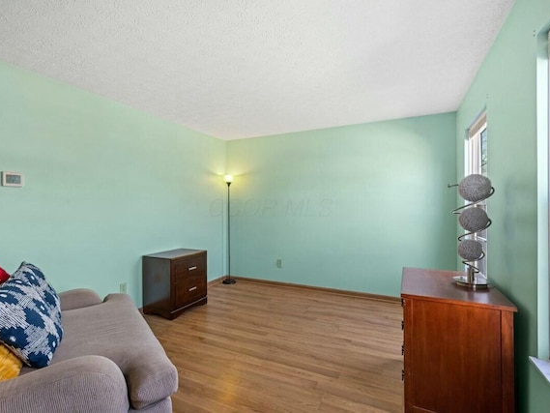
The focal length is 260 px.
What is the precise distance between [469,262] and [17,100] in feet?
11.8

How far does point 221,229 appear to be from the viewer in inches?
176

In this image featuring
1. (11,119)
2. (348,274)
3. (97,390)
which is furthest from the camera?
(348,274)

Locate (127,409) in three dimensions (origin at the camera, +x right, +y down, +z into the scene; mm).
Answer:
(-610, 835, 1069)

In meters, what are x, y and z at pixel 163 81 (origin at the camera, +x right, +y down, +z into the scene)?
(-1.01, -1.13, 2.37)

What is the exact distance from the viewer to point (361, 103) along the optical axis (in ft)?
9.57

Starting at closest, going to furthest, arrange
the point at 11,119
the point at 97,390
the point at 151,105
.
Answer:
the point at 97,390, the point at 11,119, the point at 151,105

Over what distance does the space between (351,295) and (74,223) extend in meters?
3.35

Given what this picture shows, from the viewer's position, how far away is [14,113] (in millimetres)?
2071

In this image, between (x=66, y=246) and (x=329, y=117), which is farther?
(x=329, y=117)

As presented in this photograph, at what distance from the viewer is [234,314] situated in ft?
9.90

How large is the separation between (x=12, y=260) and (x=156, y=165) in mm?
1644

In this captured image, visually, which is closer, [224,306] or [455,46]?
[455,46]

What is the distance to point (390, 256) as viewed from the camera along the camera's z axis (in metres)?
3.46

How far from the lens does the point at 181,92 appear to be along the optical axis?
8.51 feet

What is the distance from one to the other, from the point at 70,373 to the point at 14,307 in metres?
0.46

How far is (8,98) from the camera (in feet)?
6.68

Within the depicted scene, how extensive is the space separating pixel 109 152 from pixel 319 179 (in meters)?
2.66

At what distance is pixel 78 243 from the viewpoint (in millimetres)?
2495

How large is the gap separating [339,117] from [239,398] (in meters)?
3.09

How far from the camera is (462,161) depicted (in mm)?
2830

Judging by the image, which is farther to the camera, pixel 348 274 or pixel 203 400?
pixel 348 274

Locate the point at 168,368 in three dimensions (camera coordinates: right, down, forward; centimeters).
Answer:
(-49, 74, 119)
